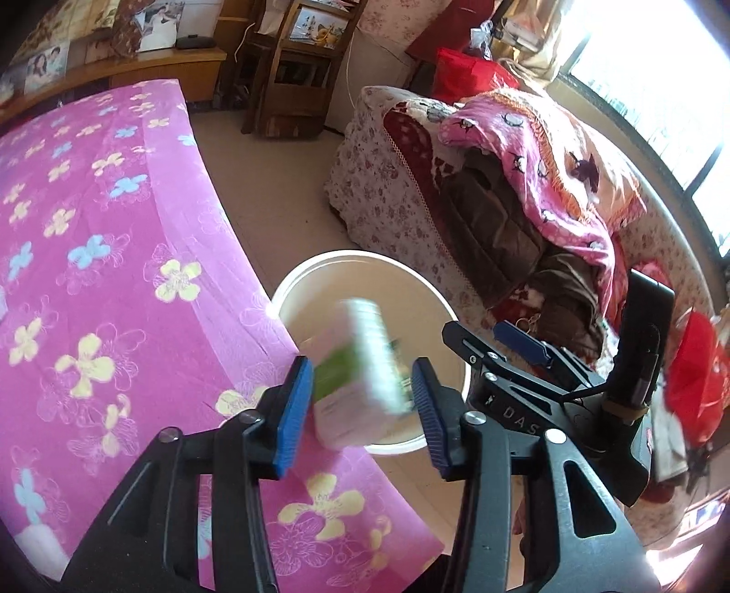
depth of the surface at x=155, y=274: 16.5 centimetres
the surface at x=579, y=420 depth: 10.1 centimetres
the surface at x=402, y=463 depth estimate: 59.3 centimetres
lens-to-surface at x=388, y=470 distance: 57.3 centimetres
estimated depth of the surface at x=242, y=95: 114.1 centimetres
